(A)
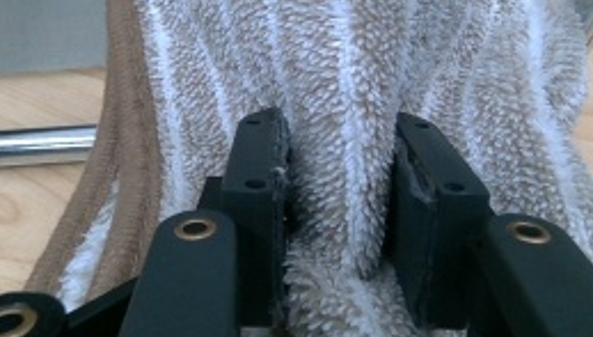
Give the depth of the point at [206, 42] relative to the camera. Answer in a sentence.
The depth is 96 millimetres.
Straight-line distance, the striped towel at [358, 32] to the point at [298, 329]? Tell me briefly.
Around 50 millimetres, point to point.
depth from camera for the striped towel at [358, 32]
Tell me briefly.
84 millimetres.
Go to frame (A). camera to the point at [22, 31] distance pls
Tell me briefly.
Roughly 162 millimetres from the viewpoint.
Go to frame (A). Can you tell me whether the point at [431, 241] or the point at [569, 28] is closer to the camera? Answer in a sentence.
Pretty sure it's the point at [431, 241].
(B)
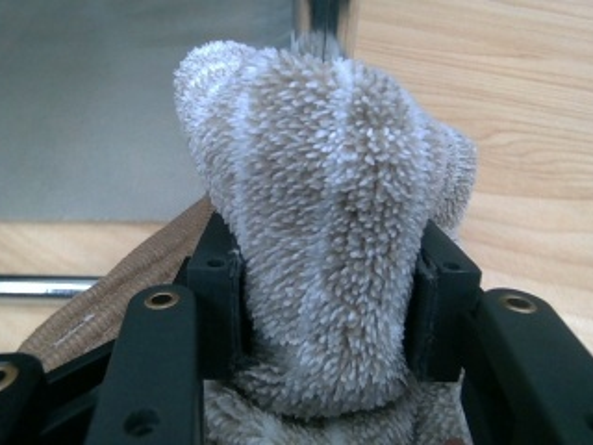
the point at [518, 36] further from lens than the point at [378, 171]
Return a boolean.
true
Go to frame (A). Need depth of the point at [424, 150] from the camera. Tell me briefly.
Roughly 84 millimetres from the viewpoint.
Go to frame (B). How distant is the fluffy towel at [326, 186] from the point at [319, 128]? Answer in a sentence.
I'd say 12 millimetres.
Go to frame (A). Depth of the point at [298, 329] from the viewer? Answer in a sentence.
It's roughly 81 millimetres from the lens.
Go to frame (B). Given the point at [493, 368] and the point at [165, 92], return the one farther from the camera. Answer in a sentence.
I think the point at [165, 92].
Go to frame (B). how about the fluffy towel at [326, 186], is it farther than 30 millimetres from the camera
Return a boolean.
true
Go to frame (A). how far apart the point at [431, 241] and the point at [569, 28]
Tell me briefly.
Roughly 61 millimetres.
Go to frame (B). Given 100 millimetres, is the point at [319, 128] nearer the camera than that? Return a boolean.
true
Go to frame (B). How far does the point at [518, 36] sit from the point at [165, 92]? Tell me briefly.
Just about 199 millimetres.
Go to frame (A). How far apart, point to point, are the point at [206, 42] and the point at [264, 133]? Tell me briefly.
Looks like 25 millimetres.
